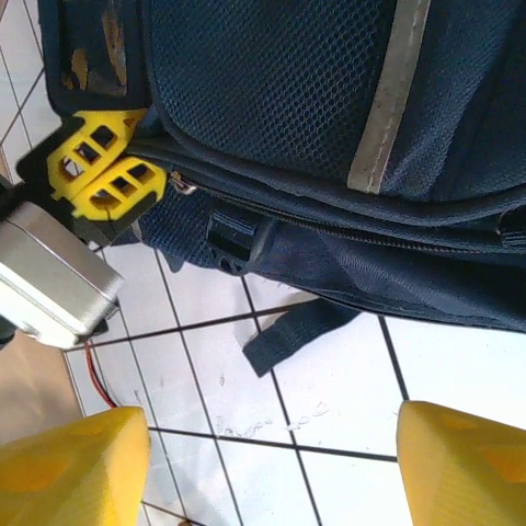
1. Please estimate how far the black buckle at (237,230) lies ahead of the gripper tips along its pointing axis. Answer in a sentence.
The axial distance from the jaws to the black buckle at (237,230) is 11.4 cm.
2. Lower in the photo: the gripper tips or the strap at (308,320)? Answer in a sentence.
In the photo, the gripper tips appear lower than the strap at (308,320).
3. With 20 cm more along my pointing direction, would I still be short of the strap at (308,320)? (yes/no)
No.
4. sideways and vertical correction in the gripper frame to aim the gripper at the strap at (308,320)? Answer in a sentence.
In the gripper frame, pointing the fingers straight at the strap at (308,320) calls for a shift of 2.7 cm to the right and 7.9 cm down.
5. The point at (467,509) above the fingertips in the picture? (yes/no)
No.
